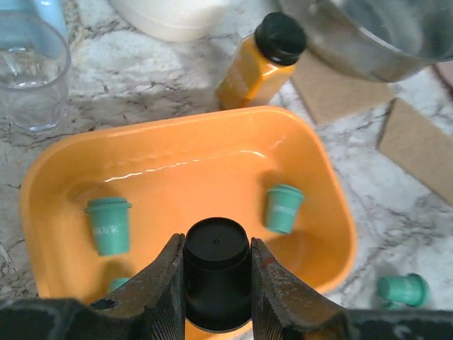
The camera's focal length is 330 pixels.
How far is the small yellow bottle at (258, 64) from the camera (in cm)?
29.5
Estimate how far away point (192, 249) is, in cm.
12.5
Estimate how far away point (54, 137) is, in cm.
28.3
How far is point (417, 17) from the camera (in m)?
0.47
